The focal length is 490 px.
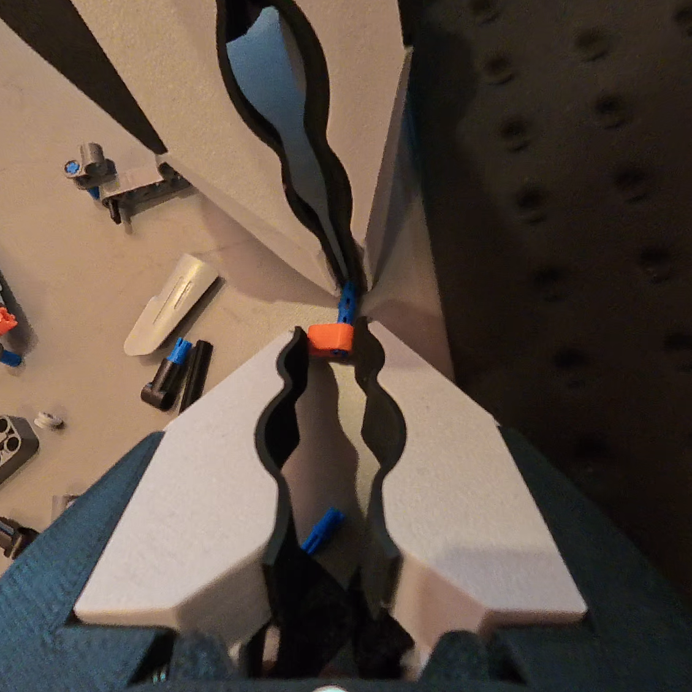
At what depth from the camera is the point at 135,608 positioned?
6.0cm

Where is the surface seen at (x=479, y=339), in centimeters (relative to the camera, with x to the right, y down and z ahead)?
(3.5, 0.0, 13.1)

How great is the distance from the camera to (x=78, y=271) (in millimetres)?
180

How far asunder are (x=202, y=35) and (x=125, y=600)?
0.103 meters

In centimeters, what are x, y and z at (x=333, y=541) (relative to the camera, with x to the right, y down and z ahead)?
(-0.4, 5.8, 13.9)

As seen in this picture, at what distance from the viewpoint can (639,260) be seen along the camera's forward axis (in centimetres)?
12.5

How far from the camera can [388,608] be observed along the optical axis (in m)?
0.072

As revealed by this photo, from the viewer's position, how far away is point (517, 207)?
13.5cm

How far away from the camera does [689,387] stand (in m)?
0.115

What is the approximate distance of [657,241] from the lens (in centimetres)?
12.5

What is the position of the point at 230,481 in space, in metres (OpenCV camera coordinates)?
(-0.019, 0.023, 0.080)

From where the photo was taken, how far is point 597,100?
0.138m

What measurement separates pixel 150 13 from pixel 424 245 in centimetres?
9.3

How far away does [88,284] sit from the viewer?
0.583 ft
